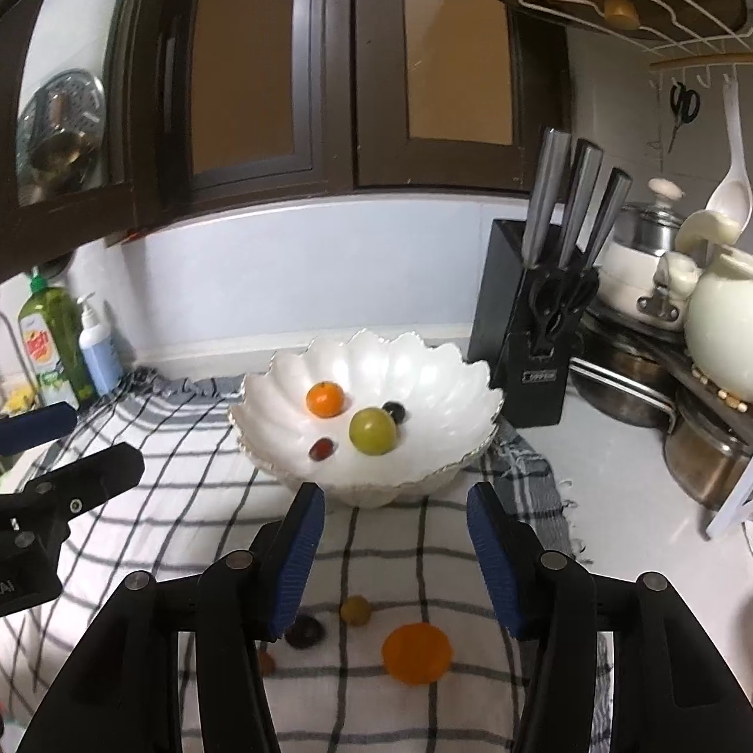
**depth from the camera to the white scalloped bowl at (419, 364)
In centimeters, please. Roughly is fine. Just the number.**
46

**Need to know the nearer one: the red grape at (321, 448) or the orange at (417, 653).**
orange

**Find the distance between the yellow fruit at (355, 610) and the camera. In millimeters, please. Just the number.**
219

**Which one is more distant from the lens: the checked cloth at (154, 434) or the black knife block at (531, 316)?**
checked cloth

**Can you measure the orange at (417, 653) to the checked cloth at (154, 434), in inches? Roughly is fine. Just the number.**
17

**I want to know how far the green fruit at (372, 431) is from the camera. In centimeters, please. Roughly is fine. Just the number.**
35

